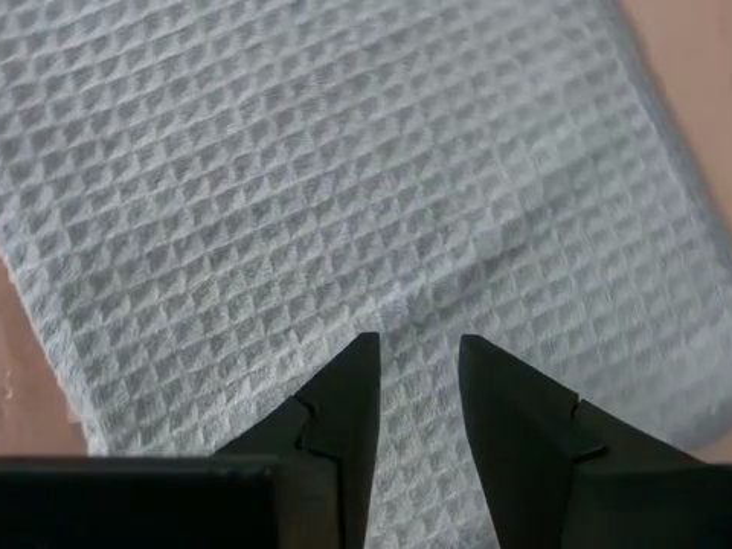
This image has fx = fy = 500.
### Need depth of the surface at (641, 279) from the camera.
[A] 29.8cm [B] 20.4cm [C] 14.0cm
[C] 14.0cm

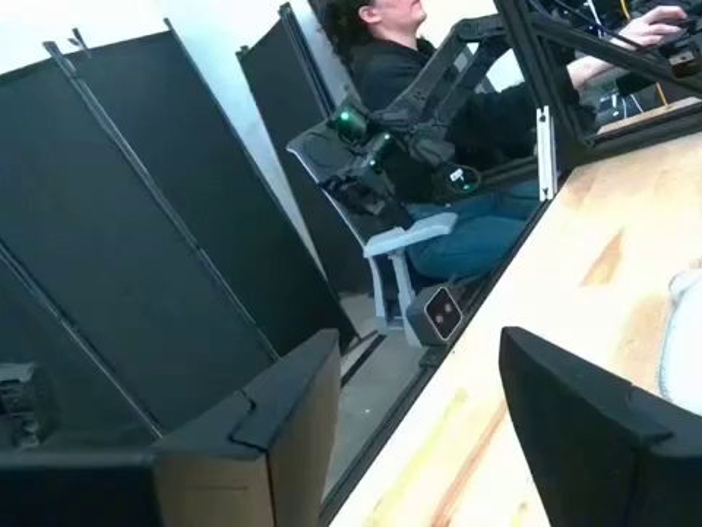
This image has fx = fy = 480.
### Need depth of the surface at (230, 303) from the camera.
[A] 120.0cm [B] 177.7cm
[B] 177.7cm

